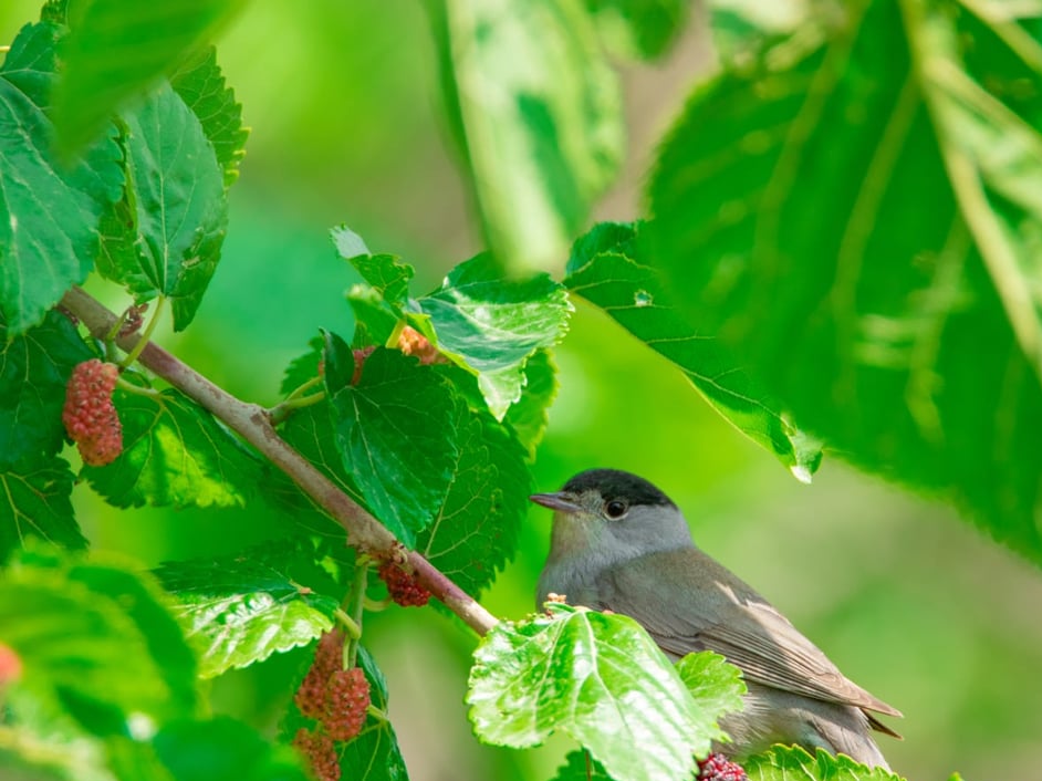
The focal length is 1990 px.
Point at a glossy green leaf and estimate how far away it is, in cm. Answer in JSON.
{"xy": [591, 697], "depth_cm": 45.2}
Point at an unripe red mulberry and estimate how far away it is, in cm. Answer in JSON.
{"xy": [93, 413], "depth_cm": 46.8}
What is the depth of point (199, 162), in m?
0.488
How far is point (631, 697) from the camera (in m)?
0.453
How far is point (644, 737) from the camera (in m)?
0.445
